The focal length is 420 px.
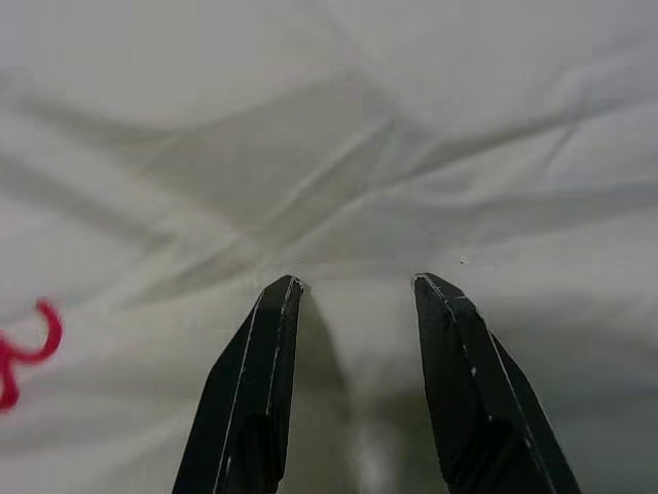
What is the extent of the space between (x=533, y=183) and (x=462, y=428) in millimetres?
62

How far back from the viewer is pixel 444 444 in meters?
0.081

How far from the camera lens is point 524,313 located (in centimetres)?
10.1

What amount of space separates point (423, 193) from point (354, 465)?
0.221 feet

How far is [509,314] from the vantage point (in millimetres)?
102

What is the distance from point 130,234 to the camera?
11.2cm

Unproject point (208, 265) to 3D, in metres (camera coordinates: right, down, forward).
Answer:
(-0.033, 0.005, 0.111)

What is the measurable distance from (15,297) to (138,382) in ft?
0.134

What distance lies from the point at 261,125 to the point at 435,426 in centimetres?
8.0

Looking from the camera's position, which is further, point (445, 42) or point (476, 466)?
point (445, 42)

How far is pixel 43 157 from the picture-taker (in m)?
0.111

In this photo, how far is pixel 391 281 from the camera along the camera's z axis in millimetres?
110

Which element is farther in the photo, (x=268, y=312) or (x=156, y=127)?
(x=156, y=127)

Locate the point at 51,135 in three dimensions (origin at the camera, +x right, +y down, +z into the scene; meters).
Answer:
(-0.074, -0.029, 0.110)

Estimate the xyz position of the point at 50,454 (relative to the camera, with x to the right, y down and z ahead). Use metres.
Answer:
(-0.070, 0.052, 0.104)

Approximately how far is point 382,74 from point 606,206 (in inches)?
2.49

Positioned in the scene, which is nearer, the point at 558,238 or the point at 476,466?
the point at 476,466

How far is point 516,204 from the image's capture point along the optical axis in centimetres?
10.3

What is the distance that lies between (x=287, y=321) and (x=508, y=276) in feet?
0.186

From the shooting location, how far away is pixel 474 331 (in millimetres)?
78

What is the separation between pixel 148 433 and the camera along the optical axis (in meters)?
0.106
